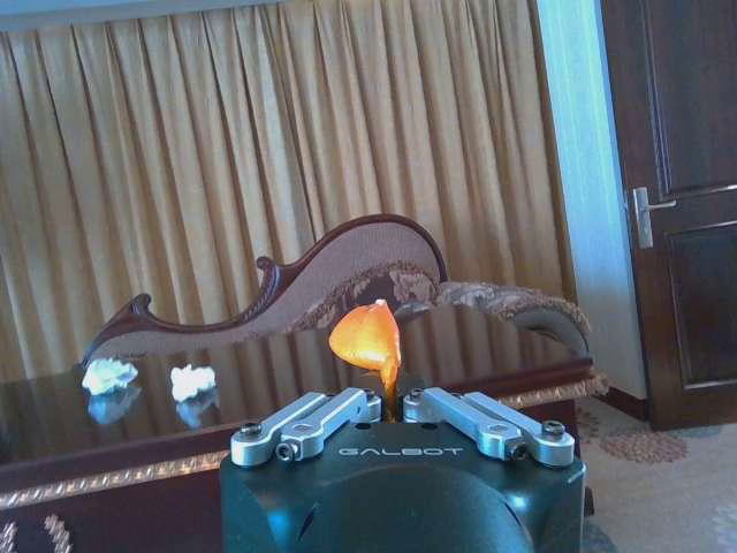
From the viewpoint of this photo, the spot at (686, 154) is 1.701 m away.
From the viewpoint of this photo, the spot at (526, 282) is 2.664 m away.
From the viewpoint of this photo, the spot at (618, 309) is 1.949 m away.
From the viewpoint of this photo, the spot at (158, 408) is 0.523 m away.
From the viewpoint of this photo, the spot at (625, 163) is 1.738 m away.
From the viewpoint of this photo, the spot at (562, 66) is 2.069 m away.
